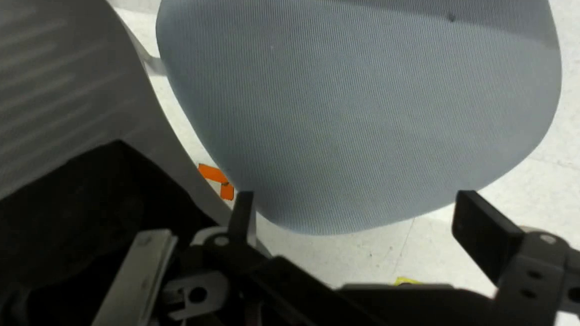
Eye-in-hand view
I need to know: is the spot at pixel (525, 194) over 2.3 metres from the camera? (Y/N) N
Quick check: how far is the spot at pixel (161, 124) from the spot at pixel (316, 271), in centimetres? 91.6 centimetres
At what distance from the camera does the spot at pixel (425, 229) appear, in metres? 1.130 metres
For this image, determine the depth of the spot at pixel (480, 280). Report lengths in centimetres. 115.1 centimetres
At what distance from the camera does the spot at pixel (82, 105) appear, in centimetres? 42.7 centimetres
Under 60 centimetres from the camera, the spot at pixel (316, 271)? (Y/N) N
